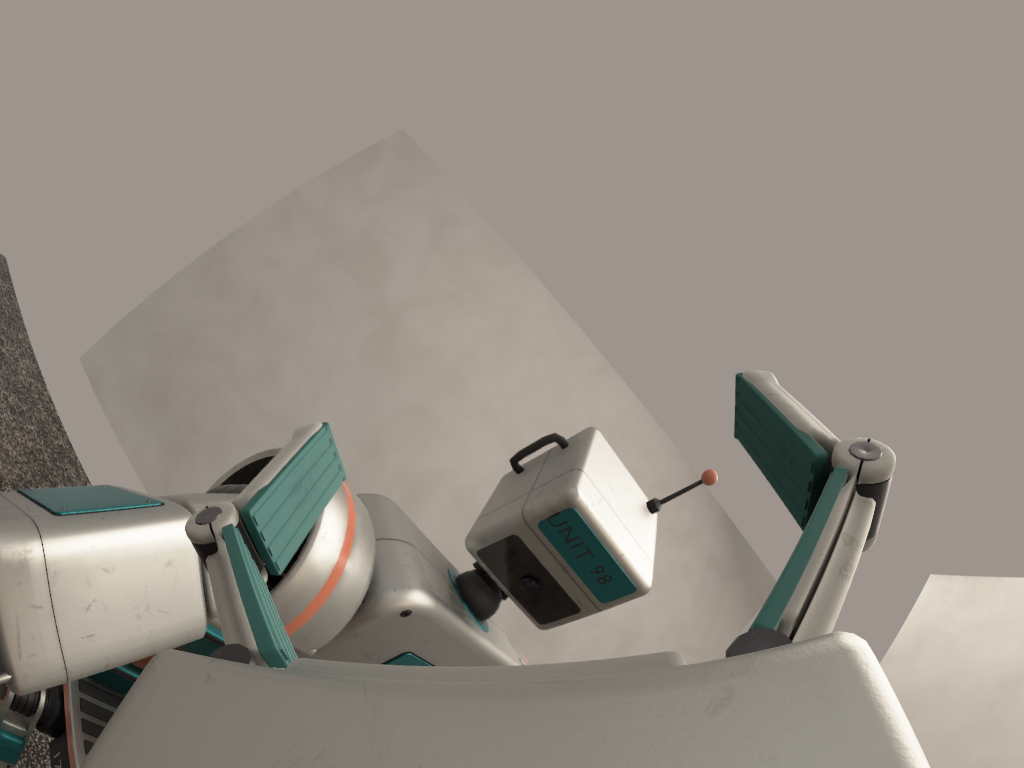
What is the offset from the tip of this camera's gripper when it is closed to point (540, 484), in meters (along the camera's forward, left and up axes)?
(0.401, -0.027, -0.101)

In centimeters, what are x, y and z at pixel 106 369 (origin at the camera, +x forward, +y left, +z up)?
(232.5, 243.6, 8.7)

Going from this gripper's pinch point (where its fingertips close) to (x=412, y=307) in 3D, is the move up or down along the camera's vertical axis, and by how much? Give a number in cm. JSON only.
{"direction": "up", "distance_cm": 45.0}

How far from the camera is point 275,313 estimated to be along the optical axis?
261.8 cm

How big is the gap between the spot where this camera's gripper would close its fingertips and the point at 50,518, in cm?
28.0

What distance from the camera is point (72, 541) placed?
7.72 inches

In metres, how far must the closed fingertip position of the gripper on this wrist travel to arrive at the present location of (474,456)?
2.542

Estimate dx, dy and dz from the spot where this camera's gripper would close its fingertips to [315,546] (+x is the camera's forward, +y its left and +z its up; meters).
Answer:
(0.186, 0.160, -0.111)

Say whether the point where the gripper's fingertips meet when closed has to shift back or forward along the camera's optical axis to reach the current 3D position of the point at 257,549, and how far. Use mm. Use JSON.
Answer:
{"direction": "back", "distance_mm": 39}

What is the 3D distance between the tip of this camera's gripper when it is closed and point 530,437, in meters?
2.606

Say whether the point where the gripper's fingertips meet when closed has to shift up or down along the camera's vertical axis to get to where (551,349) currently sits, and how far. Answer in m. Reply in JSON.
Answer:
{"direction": "up", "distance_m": 0.216}

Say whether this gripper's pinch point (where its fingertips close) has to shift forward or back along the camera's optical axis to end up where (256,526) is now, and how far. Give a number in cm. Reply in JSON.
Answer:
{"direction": "back", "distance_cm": 4.7}

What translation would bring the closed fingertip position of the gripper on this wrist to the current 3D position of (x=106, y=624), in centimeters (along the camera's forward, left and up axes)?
(3.4, 24.8, -12.8)

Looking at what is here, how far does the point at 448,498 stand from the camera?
8.537 ft

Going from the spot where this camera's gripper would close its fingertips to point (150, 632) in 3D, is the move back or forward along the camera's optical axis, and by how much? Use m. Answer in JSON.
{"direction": "forward", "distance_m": 0.063}

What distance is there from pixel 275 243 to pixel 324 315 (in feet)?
1.915

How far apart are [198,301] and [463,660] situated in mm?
2802

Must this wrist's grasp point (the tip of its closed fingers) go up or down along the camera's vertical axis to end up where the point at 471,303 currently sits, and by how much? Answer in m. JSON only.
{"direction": "up", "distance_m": 0.480}

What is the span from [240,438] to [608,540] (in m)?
2.492

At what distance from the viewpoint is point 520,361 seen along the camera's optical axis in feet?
9.328
